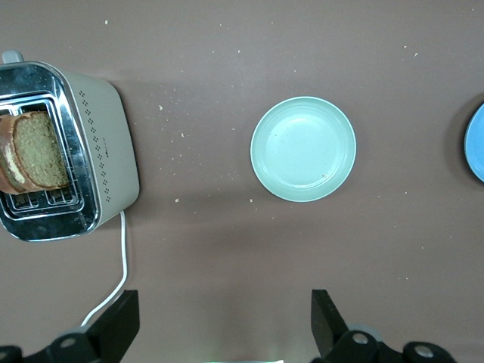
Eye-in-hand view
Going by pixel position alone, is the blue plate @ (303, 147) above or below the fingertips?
Above.
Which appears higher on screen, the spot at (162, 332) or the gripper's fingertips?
The gripper's fingertips.
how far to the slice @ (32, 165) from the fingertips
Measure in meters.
Around 0.348 m.
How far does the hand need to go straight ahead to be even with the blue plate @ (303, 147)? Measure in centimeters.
Around 41.3 cm.
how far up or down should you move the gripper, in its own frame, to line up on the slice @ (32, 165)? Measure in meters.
Up: 0.068 m.
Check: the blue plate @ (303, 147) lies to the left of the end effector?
No.
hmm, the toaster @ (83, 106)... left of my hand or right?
Left.
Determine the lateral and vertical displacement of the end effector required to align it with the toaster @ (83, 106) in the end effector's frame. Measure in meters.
Left: 0.220 m / up: 0.152 m.
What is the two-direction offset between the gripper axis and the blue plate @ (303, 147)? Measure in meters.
Right: 0.124 m / up: 0.099 m.
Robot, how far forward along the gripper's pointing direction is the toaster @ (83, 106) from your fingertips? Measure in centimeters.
Around 26.5 cm.
